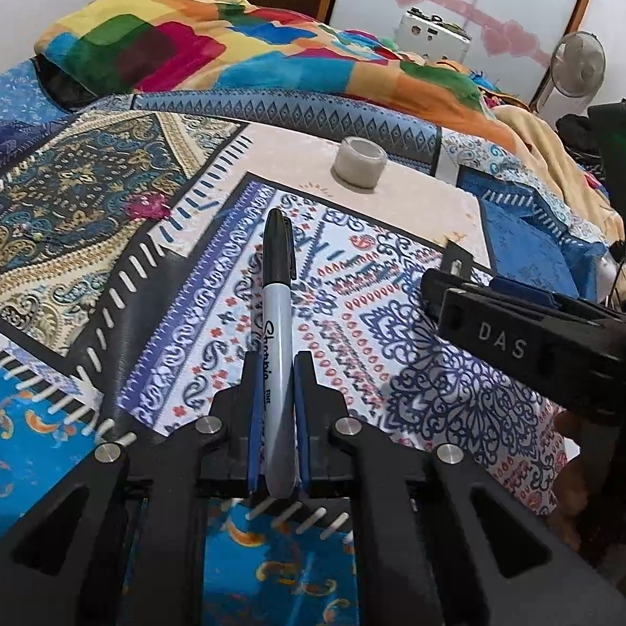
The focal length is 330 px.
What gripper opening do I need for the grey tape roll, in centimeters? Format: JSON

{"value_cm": 3.5}

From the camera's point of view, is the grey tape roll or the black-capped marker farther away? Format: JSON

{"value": "grey tape roll"}

